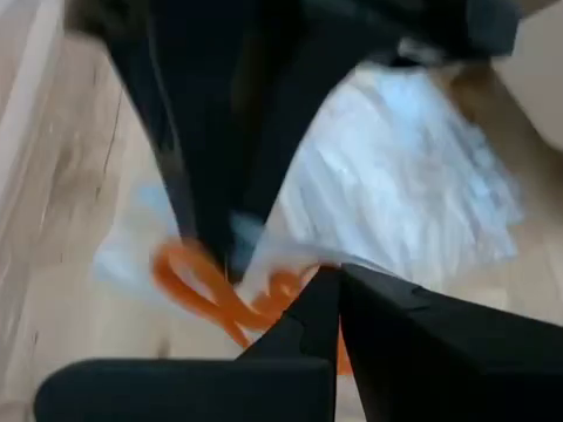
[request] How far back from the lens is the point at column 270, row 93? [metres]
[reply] It's about 0.091 metres away.
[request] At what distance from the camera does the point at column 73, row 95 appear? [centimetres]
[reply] I'd estimate 29.1 centimetres.
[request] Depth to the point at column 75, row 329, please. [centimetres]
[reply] It's roughly 22.7 centimetres from the lens.
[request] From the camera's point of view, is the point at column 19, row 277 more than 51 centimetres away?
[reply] no
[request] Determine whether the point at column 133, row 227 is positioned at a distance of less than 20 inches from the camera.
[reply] yes
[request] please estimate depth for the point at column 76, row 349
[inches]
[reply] Close to 8.8 inches.
